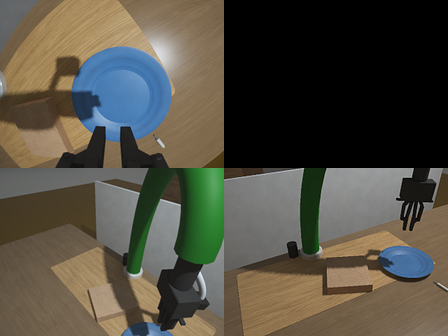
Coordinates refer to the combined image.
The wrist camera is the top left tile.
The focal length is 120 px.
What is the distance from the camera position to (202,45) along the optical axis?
197mm

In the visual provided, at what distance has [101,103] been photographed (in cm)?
23.1

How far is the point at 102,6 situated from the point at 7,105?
367 millimetres

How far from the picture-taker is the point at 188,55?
0.206 metres

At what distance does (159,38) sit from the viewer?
20.4 cm

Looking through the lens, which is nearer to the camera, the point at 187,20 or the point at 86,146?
the point at 187,20

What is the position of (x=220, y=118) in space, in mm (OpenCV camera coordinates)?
(316, 91, 228)

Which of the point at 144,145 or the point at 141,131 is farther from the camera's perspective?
the point at 144,145

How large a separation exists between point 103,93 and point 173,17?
0.213m

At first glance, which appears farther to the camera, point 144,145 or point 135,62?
point 144,145

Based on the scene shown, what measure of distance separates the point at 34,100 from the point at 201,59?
40.0 centimetres

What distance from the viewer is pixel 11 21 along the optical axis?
1.217ft

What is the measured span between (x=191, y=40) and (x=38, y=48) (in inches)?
12.86

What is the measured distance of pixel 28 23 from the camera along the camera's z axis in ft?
0.680

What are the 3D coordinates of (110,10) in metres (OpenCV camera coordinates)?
(-0.004, -0.141, 0.197)

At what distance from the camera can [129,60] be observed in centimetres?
20.4

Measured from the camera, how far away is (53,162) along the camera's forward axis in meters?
0.290
